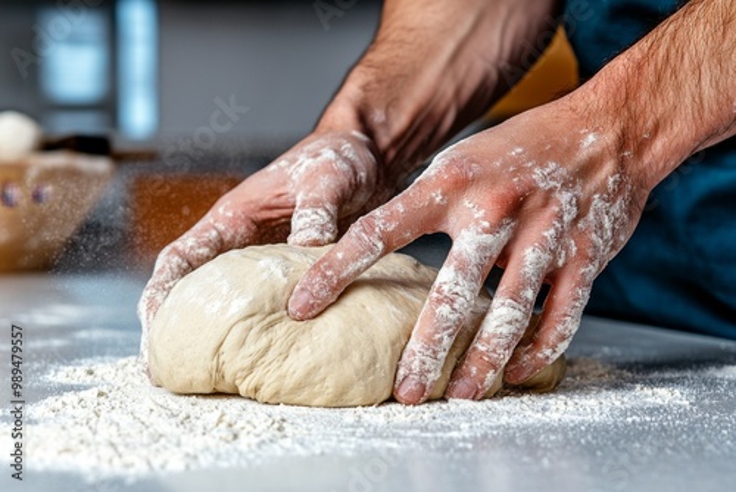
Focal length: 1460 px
Camera-to-dough range, in meters?
0.760
length the dough please
[meters]
0.215
